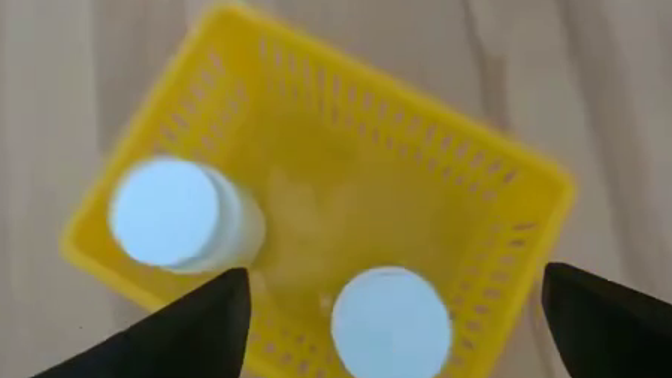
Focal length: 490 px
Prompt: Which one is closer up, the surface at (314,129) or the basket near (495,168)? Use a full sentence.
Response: From the camera's viewpoint, the closer of the surface at (314,129) and the basket near (495,168) is the basket near (495,168).

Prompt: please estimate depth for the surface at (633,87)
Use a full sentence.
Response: In camera coordinates, the surface at (633,87) has a depth of 22.3 cm.

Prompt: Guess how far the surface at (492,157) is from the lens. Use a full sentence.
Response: The camera sees the surface at (492,157) at a depth of 17.9 cm.

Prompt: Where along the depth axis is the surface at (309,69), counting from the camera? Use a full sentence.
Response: The surface at (309,69) has a depth from the camera of 19.0 cm.

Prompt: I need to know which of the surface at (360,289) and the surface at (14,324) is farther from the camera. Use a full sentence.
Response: Between the surface at (360,289) and the surface at (14,324), the more distant from the lens is the surface at (14,324).

